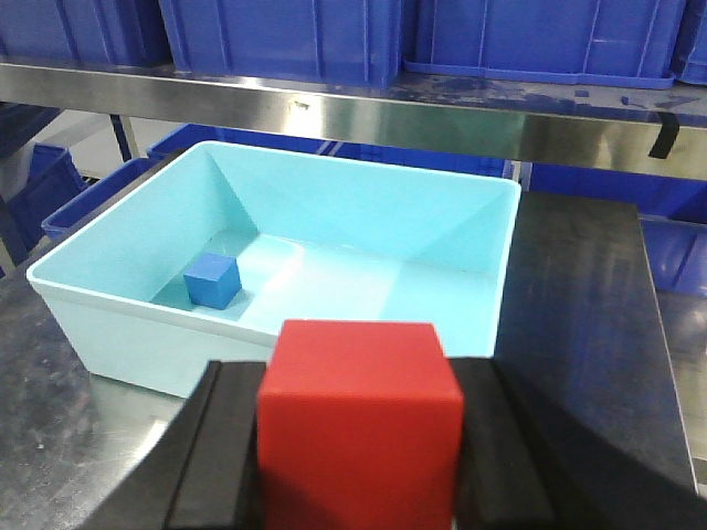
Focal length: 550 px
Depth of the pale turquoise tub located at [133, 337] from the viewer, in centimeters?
37.9 cm.
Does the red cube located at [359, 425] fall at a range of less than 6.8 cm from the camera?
No.
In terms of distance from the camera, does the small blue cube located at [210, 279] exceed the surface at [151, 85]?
No.
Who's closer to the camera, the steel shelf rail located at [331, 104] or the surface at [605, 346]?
The surface at [605, 346].
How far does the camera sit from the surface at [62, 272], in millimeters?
405 mm.
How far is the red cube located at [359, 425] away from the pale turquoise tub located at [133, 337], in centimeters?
33.0 cm.
